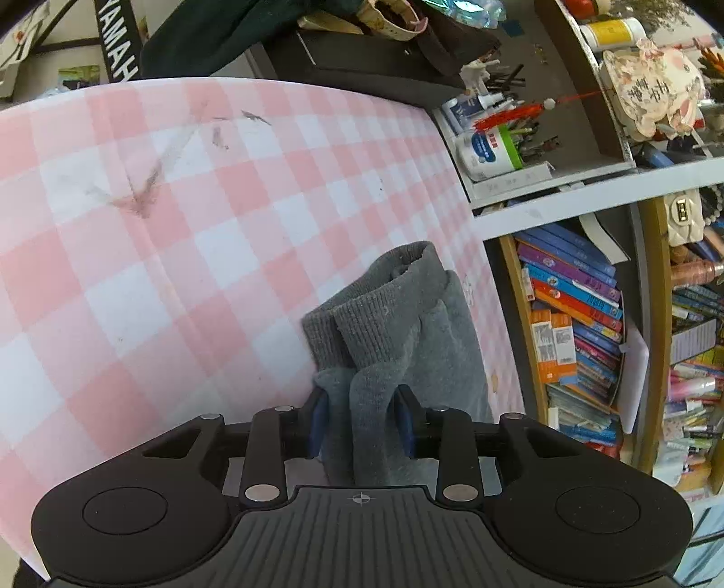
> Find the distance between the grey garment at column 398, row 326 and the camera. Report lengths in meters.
0.154 m
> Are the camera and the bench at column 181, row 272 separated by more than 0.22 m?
no
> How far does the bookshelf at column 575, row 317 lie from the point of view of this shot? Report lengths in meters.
0.565 m
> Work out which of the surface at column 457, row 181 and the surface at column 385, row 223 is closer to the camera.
the surface at column 385, row 223
